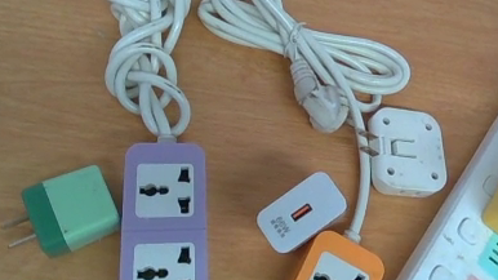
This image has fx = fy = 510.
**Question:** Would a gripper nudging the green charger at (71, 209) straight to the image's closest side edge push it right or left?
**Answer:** left

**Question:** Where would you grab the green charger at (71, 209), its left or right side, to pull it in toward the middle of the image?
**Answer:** right

